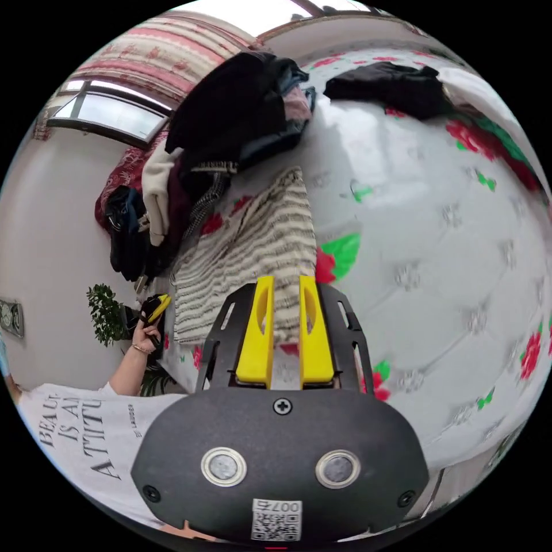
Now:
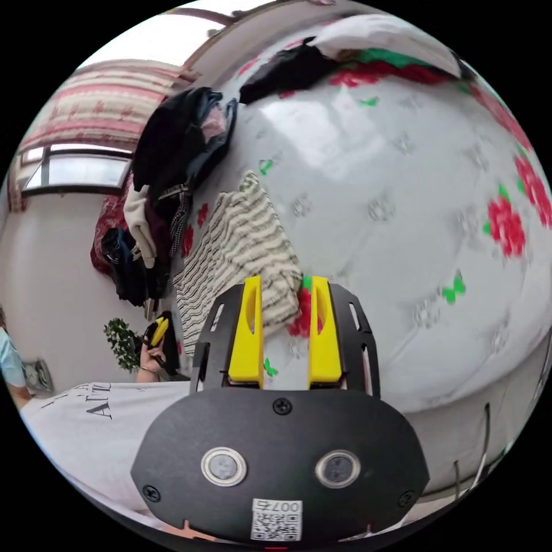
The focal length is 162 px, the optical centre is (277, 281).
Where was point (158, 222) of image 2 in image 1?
[181, 198]
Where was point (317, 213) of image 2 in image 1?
[422, 297]
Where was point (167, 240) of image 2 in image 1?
[184, 220]
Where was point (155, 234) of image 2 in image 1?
[173, 211]
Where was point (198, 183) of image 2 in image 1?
[244, 167]
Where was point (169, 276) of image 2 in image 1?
[174, 258]
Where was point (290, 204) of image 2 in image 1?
[391, 267]
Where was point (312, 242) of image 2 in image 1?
[405, 330]
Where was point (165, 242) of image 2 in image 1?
[182, 223]
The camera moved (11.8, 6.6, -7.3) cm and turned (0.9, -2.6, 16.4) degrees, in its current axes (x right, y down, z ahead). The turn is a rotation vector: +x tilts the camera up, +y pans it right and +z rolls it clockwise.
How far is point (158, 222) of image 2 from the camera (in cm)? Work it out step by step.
Same point in image 1: (181, 198)
Lens distortion: too large to triangulate
Estimated depth ≈ 46.7 cm
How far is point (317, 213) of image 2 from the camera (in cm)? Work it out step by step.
Same point in image 1: (422, 297)
Lens distortion: too large to triangulate
Estimated depth ≈ 20.9 cm
